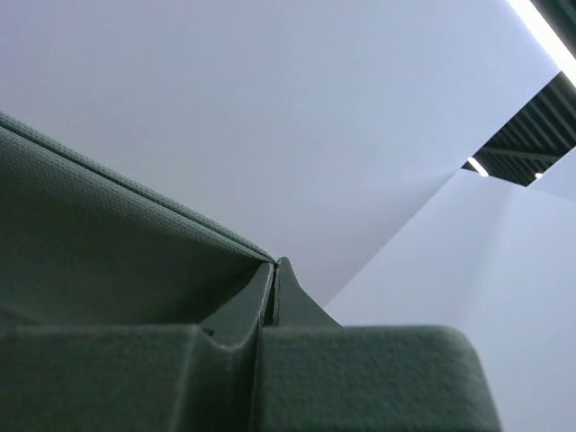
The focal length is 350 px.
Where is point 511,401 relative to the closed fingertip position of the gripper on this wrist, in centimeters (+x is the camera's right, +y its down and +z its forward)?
(27.3, 20.2, 27.2)

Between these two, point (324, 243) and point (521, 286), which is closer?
point (521, 286)

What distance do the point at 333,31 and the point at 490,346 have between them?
641mm

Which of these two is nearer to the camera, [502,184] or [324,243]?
[502,184]

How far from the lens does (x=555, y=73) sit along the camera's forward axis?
0.750 metres

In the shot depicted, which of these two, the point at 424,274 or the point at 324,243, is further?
the point at 324,243

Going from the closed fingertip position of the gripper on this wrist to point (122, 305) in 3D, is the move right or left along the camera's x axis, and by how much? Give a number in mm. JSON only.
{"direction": "left", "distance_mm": 59}

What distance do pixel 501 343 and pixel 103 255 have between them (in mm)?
527

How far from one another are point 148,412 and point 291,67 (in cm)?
78.6

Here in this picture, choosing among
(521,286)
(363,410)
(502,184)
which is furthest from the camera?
(502,184)

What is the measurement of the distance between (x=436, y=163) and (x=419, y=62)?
0.222 meters

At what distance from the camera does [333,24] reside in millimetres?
722

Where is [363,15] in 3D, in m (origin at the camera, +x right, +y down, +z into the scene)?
(0.149, -0.414, 0.718)

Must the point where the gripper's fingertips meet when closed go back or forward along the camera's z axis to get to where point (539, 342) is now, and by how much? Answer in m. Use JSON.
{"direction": "forward", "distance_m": 0.291}

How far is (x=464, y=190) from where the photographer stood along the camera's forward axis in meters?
0.745

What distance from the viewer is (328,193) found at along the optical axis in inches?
32.04

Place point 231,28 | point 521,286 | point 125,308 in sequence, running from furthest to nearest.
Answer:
1. point 231,28
2. point 521,286
3. point 125,308

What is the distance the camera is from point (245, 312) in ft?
0.289

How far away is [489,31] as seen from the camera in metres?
0.726

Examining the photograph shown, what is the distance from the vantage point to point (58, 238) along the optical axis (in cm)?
11.5

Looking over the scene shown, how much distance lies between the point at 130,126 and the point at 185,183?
0.546ft

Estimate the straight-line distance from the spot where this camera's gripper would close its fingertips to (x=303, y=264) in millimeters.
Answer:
710

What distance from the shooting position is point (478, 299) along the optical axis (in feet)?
1.807

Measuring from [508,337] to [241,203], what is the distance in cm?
56.2

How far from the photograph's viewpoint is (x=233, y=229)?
2.701 ft

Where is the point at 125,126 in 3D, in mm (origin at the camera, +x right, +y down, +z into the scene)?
(-355, -197, 755)

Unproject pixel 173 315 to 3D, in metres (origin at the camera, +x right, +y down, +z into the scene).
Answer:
(-0.046, 0.039, 0.139)
